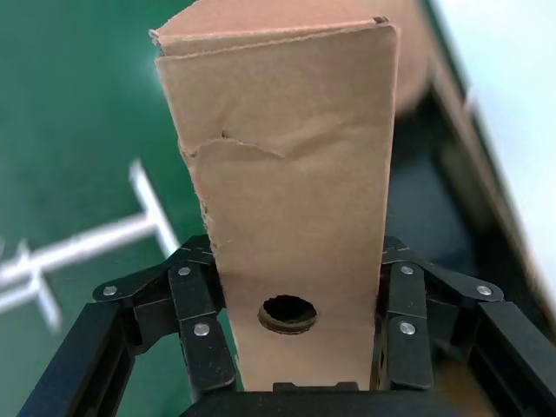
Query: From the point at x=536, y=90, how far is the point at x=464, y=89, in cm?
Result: roughly 8.4 cm
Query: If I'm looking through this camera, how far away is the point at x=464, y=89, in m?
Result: The depth is 0.516 m.
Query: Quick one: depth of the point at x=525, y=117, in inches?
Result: It's 19.9 in away.
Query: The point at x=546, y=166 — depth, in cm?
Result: That's 51.8 cm.
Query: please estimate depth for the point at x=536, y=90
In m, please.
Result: Roughly 0.492 m from the viewpoint.
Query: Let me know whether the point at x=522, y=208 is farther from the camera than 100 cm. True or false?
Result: false
